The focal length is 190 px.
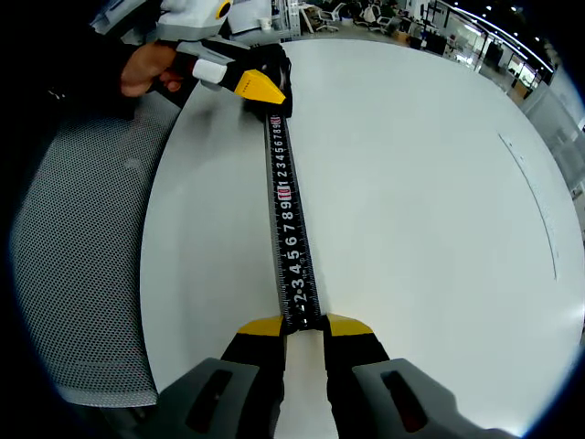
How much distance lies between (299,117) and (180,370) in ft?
0.956

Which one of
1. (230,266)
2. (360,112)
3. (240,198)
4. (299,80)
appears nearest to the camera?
(230,266)

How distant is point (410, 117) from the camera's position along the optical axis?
0.198 m

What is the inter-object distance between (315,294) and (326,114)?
195 mm

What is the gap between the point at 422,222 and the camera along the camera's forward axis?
5.68 inches

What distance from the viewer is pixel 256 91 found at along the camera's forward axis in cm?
15.6

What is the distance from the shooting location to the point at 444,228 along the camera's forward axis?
0.140 m

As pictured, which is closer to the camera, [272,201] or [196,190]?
[272,201]

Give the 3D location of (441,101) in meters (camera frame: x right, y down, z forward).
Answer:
(0.249, -0.219, 0.221)

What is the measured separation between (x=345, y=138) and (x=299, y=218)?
4.34 inches

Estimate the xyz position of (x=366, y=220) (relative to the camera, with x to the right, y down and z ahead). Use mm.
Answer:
(53, -3, 149)

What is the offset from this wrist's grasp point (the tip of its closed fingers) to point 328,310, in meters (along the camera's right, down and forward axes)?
(0.016, -0.001, 0.001)

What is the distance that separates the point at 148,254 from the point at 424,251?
0.260 m

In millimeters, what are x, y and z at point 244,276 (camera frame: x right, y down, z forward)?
(-43, 39, 140)

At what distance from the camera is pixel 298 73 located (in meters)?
0.256

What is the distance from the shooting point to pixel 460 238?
135 mm

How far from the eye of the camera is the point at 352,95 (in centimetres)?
21.8

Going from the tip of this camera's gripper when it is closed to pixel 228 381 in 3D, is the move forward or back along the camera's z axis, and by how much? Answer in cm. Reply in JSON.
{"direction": "back", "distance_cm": 8.0}

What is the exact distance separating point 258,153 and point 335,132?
8.5 centimetres

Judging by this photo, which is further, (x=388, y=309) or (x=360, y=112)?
(x=360, y=112)

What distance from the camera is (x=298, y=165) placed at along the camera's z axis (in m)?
0.175

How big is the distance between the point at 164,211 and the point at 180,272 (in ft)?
0.239

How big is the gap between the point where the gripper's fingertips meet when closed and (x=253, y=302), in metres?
0.039

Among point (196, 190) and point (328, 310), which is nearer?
point (328, 310)

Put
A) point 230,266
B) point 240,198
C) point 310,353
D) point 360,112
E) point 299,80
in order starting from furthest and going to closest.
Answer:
point 299,80, point 360,112, point 240,198, point 230,266, point 310,353

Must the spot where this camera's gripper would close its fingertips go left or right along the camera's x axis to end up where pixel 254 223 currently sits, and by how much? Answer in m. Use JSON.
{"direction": "left", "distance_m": 0.042}

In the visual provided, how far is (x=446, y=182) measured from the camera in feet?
0.517
